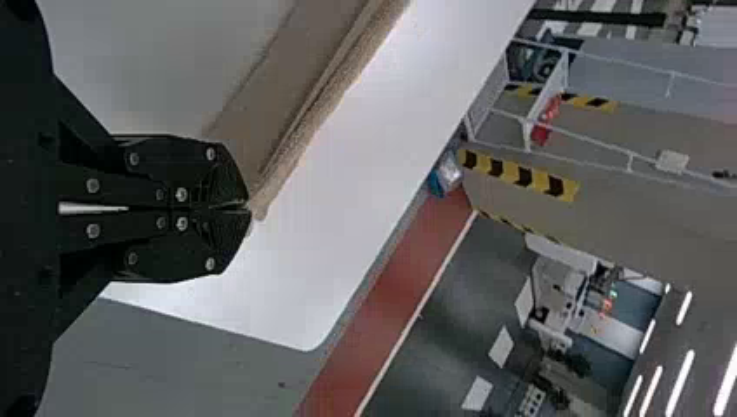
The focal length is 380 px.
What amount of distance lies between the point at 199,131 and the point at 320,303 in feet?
1.131

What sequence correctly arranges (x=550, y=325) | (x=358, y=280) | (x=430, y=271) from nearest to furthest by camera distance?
1. (x=358, y=280)
2. (x=430, y=271)
3. (x=550, y=325)

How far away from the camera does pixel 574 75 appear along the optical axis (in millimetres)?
2587

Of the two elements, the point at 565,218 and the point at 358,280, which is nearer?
the point at 358,280

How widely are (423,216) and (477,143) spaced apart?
0.624 metres

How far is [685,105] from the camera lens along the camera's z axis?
84.72 inches

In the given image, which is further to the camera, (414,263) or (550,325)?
(550,325)

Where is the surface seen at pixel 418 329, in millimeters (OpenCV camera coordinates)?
(393, 1098, 3379)

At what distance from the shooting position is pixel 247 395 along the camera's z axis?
1970 millimetres

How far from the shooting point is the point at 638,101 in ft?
7.516

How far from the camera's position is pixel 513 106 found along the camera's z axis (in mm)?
2589

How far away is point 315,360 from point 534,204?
173.9 cm

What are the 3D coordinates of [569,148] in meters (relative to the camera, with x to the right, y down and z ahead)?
(1.189, -0.356, 2.288)

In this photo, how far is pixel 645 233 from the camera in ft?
6.855

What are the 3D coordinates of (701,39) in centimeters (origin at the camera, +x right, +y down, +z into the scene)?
(669.8, -343.9, 767.5)

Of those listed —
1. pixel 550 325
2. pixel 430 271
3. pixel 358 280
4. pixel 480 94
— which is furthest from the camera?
pixel 550 325

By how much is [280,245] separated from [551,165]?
216.2cm

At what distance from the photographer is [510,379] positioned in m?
8.983

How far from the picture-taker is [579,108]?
7.874 ft

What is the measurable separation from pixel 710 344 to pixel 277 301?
8201mm

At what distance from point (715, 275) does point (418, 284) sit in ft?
6.003

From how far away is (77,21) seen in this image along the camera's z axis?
0.884 ft
